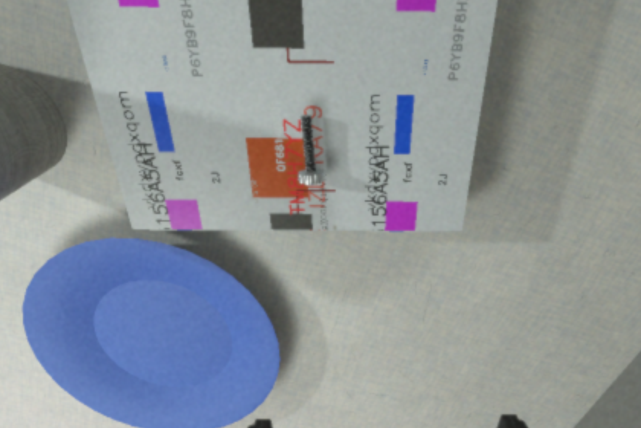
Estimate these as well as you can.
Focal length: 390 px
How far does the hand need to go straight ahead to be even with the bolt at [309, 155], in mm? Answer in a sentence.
Measured along the approach axis, the fingertips are short of the bolt at [309, 155] by 132 mm.
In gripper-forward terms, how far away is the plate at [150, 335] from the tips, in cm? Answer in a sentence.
Projected onto the approach axis, the distance from the fingertips to the plate at [150, 335] comes to 15.8 cm.
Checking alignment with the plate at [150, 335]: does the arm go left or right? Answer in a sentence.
For alignment with the plate at [150, 335], the direction of travel is left.
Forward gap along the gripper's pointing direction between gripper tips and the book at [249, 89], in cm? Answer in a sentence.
In the gripper's forward direction, the gap from the tips to the book at [249, 89] measures 14.5 cm.
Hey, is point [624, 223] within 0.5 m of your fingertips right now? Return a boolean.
True
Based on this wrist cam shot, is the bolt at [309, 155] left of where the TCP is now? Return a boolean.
True
